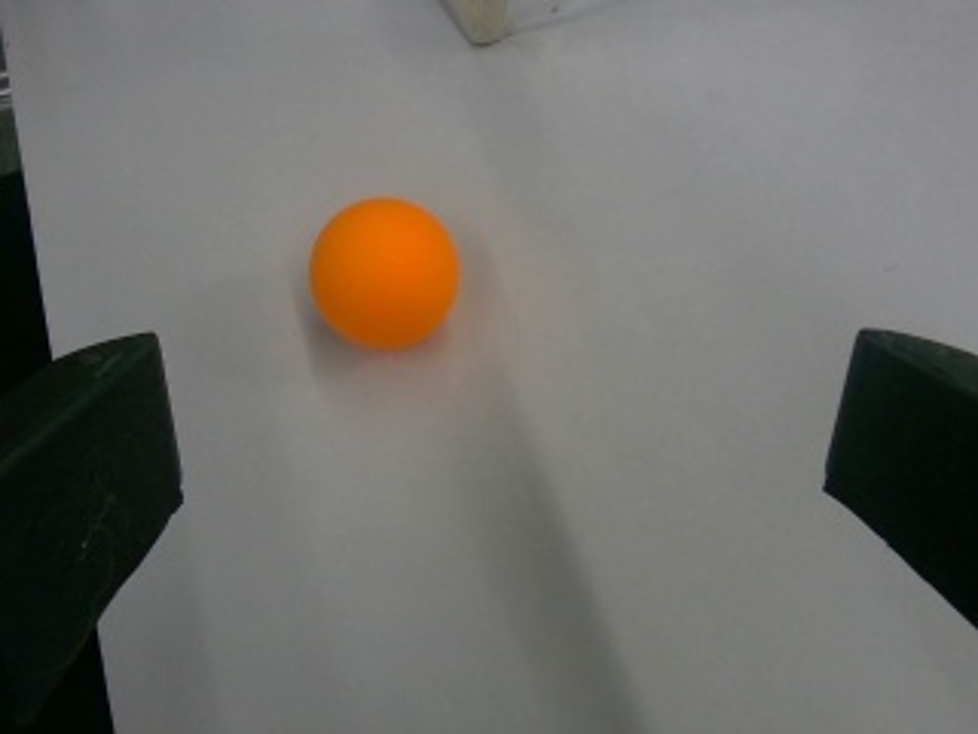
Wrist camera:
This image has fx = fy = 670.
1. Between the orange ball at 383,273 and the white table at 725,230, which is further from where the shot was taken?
the white table
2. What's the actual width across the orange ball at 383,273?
roughly 3.9cm
